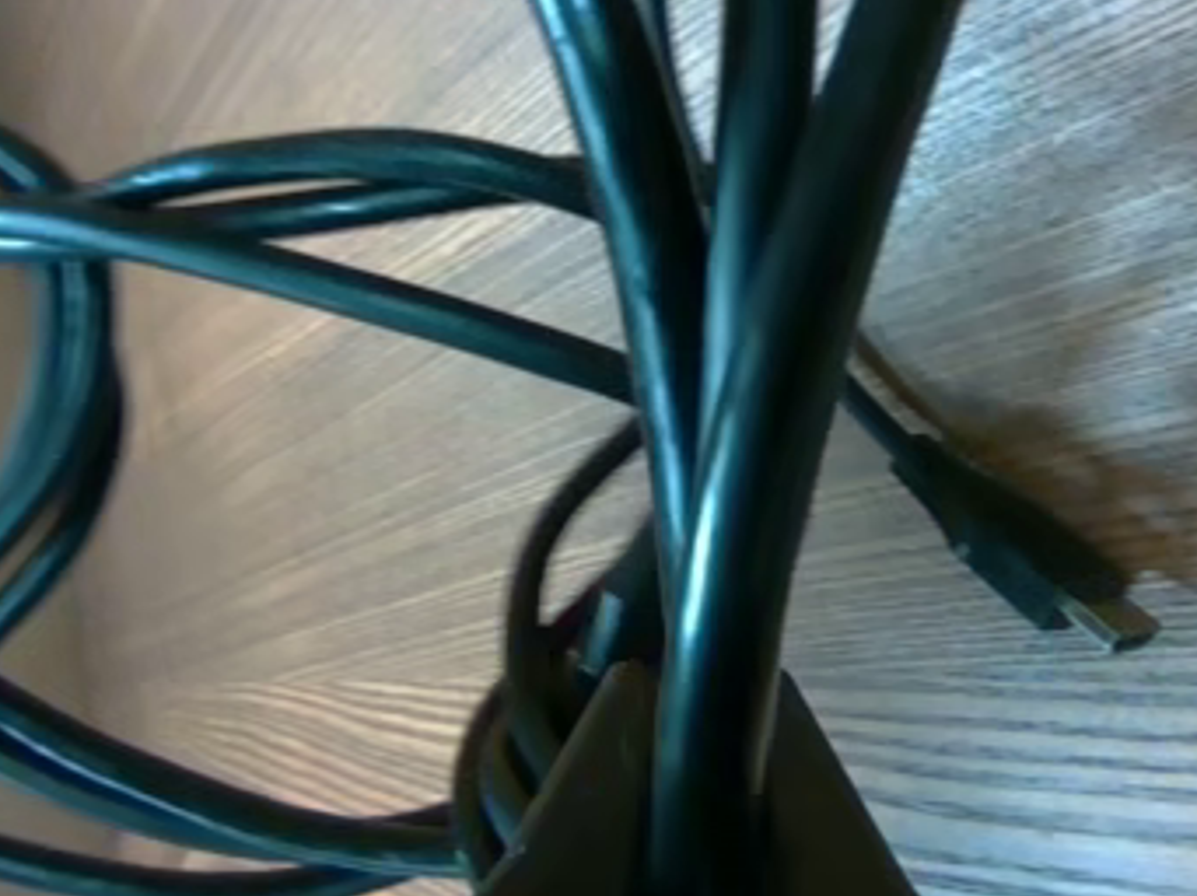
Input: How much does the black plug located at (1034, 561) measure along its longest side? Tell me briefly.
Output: Roughly 2.0 inches at its longest.
